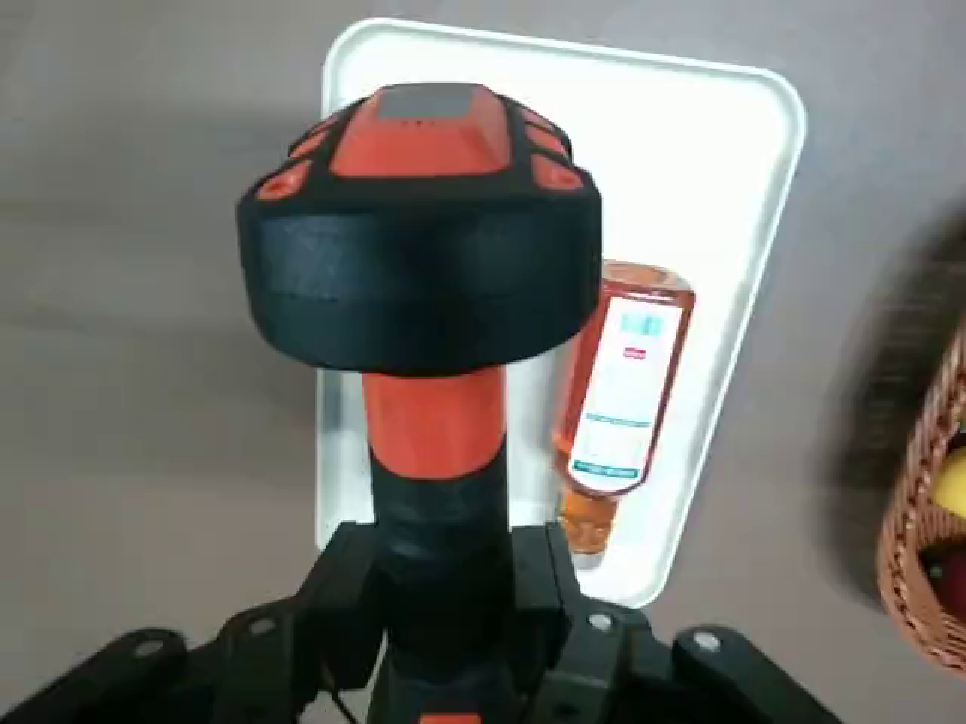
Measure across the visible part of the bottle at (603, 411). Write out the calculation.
Physical size ~ 5.7 cm
Opposite edges: (563, 401), (660, 427)
Size in pixels = sqrt((660 - 563)**2 + (427 - 401)**2) = 100 px
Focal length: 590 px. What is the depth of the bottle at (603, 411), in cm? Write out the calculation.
Depth = focal length * physical size / size in pixels = 590 * 5.7 / 100 = 33.6 cm
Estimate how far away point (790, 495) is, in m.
0.412
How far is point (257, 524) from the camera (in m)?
0.453
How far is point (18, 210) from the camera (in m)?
0.370
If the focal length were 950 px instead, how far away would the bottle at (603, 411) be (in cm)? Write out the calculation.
Depth = focal length * physical size / size in pixels = 950 * 5.7 / 100 = 54.1 cm
